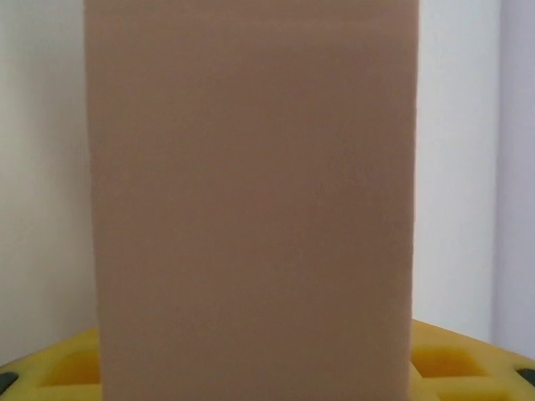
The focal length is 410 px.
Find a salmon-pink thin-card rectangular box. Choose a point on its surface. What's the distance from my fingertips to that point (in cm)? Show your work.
Where the fingertips would meet: at (263, 325), depth ≈ 9.4 cm
Salmon-pink thin-card rectangular box: at (250, 47), depth ≈ 5.0 cm
Forward = object depth − fingertip depth = 5.0 − 9.4 = -4.4 cm
Right of the fingertips ≈ -0.2 cm
Down from the fingertips ≈ -5.1 cm
Distance = √(forward² + right² + down²) = √((-4.4)² + (-0.2)² + (-5.1)²) = 6.7 cm
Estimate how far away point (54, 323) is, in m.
0.118
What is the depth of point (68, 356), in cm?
6.8
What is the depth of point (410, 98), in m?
0.052
